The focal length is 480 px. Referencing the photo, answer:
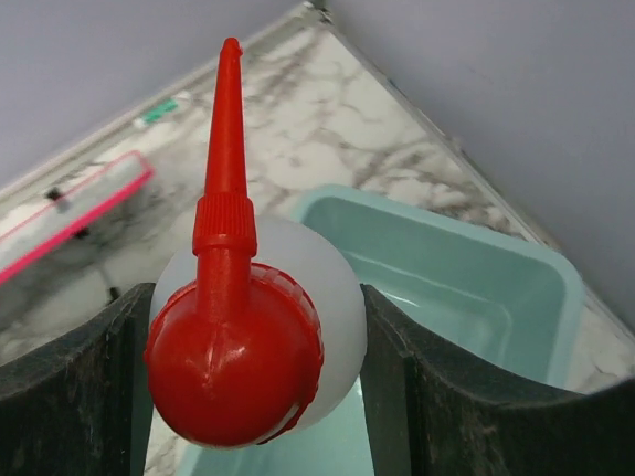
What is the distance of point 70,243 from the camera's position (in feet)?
1.786

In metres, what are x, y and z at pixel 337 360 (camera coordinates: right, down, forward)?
(0.005, 0.031, 0.123)

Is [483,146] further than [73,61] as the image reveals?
Yes

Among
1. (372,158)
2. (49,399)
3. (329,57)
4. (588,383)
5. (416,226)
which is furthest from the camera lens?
(329,57)

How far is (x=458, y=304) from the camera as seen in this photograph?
18.64 inches

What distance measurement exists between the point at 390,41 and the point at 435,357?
1.946 ft

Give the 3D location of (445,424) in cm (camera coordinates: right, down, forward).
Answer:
(1.9, 2.7, 7.2)

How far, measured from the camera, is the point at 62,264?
0.535m

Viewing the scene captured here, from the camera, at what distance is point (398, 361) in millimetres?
97

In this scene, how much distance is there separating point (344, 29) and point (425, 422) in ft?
2.110

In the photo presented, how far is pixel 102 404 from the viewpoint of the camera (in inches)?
3.65

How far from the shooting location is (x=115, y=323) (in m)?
0.105

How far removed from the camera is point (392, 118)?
22.61 inches

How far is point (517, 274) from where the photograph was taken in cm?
39.2

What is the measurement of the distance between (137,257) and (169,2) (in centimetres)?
28.7

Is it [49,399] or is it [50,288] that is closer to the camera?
[49,399]

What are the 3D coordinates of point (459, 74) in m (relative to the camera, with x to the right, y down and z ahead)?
(0.155, -0.179, 0.538)

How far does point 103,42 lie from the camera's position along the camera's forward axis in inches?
19.94

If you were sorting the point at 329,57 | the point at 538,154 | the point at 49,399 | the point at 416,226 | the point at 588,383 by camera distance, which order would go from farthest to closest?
1. the point at 329,57
2. the point at 538,154
3. the point at 588,383
4. the point at 416,226
5. the point at 49,399

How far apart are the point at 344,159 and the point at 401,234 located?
0.162 meters

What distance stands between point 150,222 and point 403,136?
31.1cm

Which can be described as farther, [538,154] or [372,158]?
[372,158]

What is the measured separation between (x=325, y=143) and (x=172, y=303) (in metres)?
0.489
